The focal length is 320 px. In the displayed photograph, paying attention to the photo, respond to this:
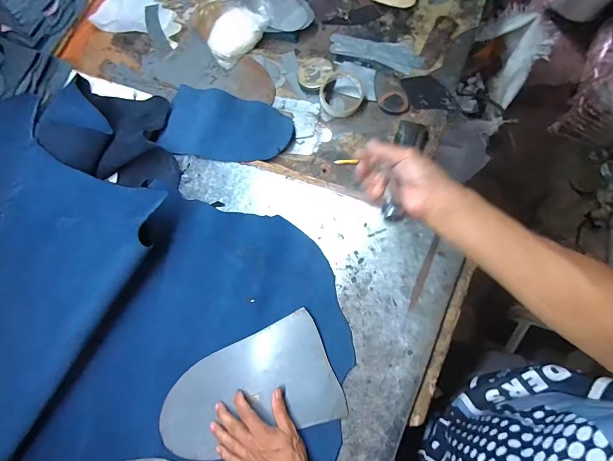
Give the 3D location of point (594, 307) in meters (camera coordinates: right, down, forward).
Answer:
(0.282, 0.076, 0.314)

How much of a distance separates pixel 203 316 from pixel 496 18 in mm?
974

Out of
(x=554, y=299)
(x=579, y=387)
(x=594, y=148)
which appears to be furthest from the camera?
(x=594, y=148)

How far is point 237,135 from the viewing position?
67.3 cm

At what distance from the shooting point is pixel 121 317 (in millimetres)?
552

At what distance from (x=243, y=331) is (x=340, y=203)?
11.24 inches

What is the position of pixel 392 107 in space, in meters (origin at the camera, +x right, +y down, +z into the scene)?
(0.169, -0.243, 0.631)

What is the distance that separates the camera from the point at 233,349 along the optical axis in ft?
1.746

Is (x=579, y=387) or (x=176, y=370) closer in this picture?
(x=579, y=387)

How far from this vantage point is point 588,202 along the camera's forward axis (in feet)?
4.494

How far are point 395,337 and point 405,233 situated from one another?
0.167 metres

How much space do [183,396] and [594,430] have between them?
51.1cm

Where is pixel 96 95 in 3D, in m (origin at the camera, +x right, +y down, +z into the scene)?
(-0.462, -0.296, 0.702)

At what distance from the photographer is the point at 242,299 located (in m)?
0.574

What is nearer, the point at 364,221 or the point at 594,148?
the point at 364,221

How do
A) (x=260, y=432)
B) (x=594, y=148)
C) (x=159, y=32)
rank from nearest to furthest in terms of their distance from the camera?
(x=260, y=432) < (x=159, y=32) < (x=594, y=148)

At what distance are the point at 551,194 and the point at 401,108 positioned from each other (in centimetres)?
121.9

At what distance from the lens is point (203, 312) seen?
0.576m

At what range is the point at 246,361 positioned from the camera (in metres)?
0.529

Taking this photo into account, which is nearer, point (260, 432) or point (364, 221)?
point (260, 432)

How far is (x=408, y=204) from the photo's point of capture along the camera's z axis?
0.394 meters

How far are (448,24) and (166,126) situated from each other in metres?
0.637

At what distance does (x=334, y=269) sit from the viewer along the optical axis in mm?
545
